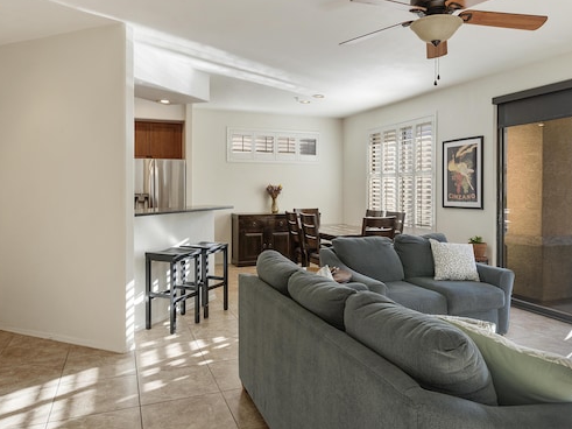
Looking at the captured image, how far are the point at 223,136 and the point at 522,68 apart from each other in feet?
15.1

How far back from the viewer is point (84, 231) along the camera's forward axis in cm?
369

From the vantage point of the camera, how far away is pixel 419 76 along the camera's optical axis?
5.02 metres

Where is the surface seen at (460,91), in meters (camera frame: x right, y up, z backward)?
(2.20, 1.55, -5.39)

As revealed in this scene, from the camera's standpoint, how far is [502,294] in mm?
3612

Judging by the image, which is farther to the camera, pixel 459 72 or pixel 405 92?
pixel 405 92

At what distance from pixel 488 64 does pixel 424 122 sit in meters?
1.57

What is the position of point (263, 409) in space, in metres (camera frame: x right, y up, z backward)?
(-0.12, -1.04, -2.33)

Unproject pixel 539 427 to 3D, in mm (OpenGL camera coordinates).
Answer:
(691, -578, -1158)

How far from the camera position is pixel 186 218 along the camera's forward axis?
4.70m

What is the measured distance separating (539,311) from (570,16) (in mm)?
2919

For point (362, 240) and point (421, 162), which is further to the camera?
point (421, 162)

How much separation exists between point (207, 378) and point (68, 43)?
2.94m

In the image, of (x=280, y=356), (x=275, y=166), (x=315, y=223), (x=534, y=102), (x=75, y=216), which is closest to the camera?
(x=280, y=356)

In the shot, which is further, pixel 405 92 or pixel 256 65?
pixel 405 92

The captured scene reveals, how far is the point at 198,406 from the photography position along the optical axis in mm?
2630

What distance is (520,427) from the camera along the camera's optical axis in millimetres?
1125

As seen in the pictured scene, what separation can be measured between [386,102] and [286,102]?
4.97 ft

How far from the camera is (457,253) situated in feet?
12.6

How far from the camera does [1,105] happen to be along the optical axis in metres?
4.01

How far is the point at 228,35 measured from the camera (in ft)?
12.4

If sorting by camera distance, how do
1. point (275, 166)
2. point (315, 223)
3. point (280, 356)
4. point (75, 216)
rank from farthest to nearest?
1. point (275, 166)
2. point (315, 223)
3. point (75, 216)
4. point (280, 356)

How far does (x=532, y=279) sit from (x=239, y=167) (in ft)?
15.6
